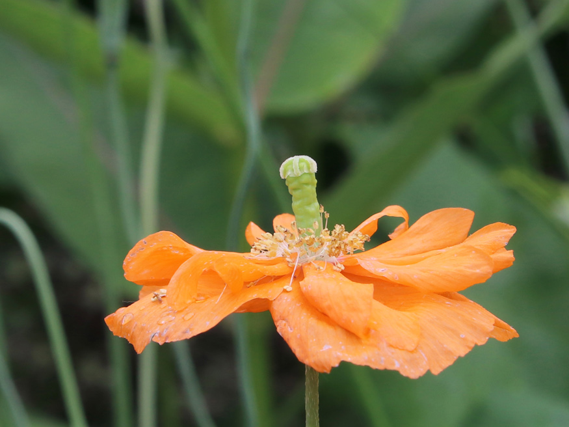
the orange poppy flower actual length	58 millimeters
the green seed pod at (302, 191) depth (from camera)	185 millimeters
